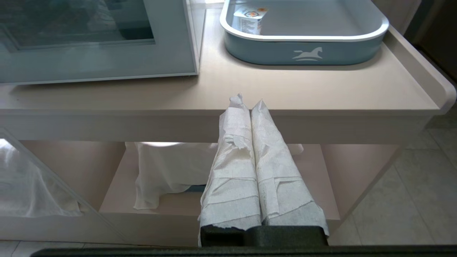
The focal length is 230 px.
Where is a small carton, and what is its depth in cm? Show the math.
Position in the image: (248, 19)
Opposite edges: (233, 16), (260, 21)
Size in the image = sqrt((260 - 233)^2 + (21 - 16)^2) = 27 px
True size ≈ 6.1 cm
Distance from the camera = focal length * true size / size in the image = 230 * 6.1 / 27 = 52.0 cm
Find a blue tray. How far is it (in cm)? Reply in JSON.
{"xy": [307, 53], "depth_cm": 44.8}
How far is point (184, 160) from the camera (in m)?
0.701
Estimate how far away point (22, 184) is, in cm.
79.2
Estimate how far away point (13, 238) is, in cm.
108.4
